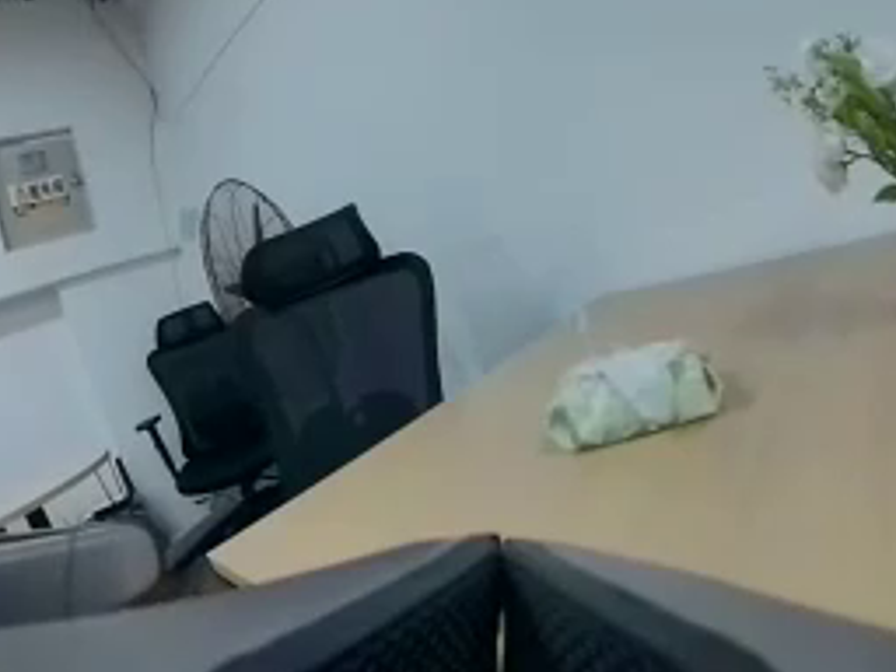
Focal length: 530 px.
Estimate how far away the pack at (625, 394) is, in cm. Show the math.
Physical span: about 16.2 cm
Edges: (547, 417), (711, 370)
Span in the image = sqrt((711 - 547)^2 + (417 - 370)^2) = 171 px
Distance from the camera = focal length * physical span / span in the image = 530 * 16.2 / 171 = 50.2 cm
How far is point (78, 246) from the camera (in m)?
2.125
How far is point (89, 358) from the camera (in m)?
2.101
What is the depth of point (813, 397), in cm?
43.7
